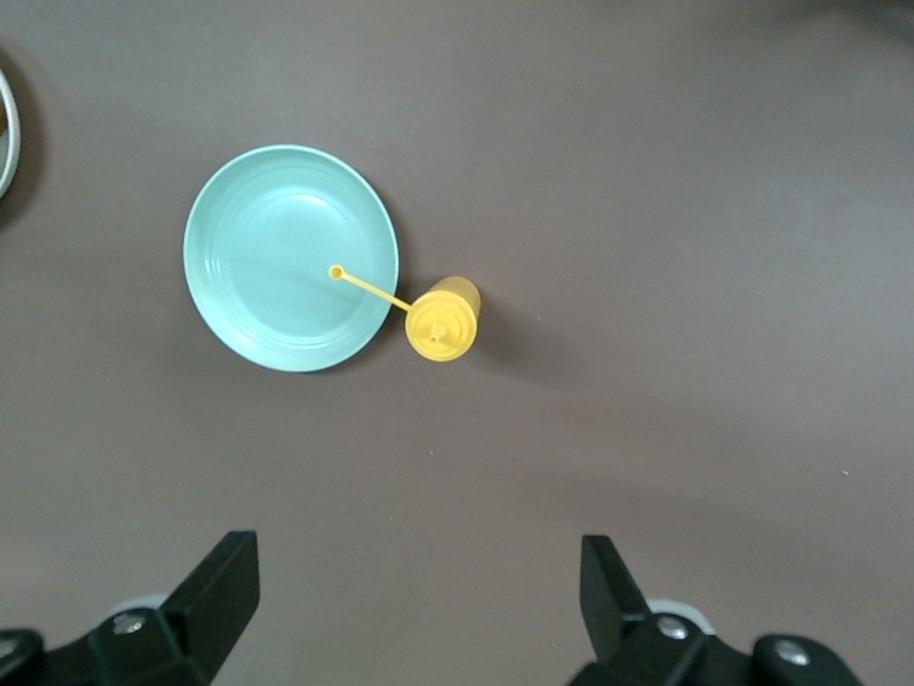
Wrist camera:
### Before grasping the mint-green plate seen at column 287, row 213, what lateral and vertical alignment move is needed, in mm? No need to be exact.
Approximately 143 mm left and 140 mm up.

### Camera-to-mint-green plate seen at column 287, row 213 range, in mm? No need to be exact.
502 mm from the camera.

